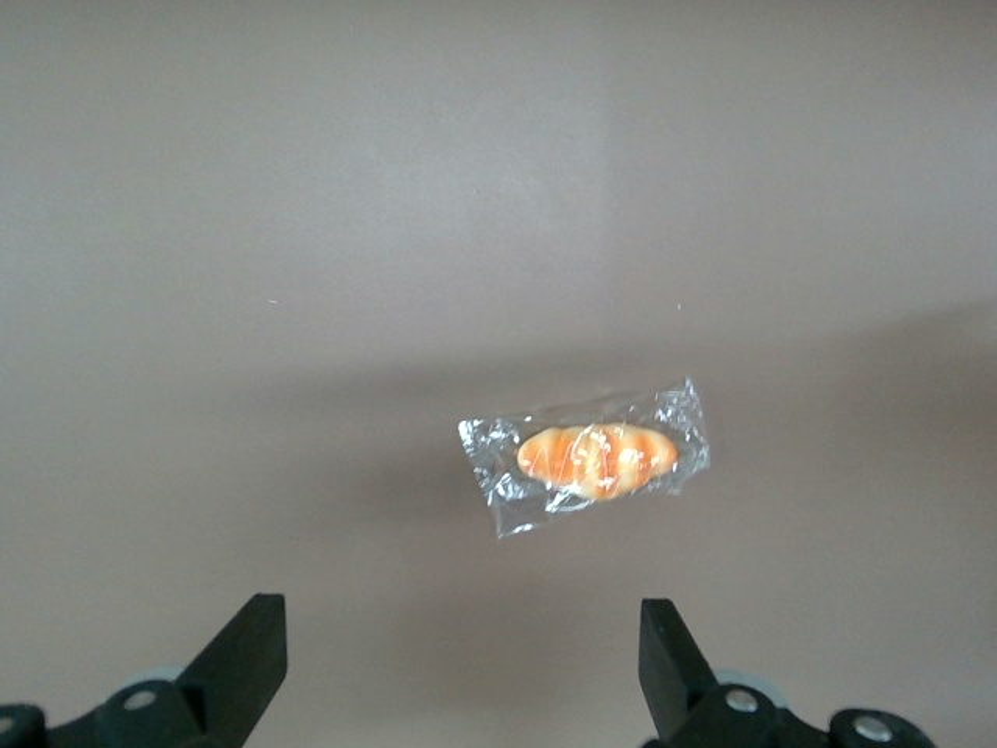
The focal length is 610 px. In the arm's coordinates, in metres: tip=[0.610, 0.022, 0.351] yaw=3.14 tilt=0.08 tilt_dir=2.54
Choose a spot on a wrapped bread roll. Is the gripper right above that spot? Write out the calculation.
Wrapped bread roll: pixel (594, 458)
Going straight down, the gripper lands at: (459, 357)
Error right in the picture ≈ 0.109 m
Error up in the picture ≈ -0.082 m
Picture right, in the arm's axes = (cos(yaw), sin(yaw)) = (cos(3.14), sin(3.14)) = (-1.000, 0.002)
Picture up, in the arm's axes = (-sin(yaw), cos(yaw)) = (-0.002, -1.000)
Move = error right × picture right + error up × picture up = 0.109 × (-1.000, 0.002) + (-0.082) × (-0.002, -1.000) = (-0.109, 0.082) m
New position = tip + move = (0.610, 0.022) + (-0.109, 0.082) = (0.501, 0.104) m
Length of the move = √((-0.109)² + 0.082²) = 0.136 m
Lined up (within 0.02 m)? 0.136 ≥ 0.02, so no
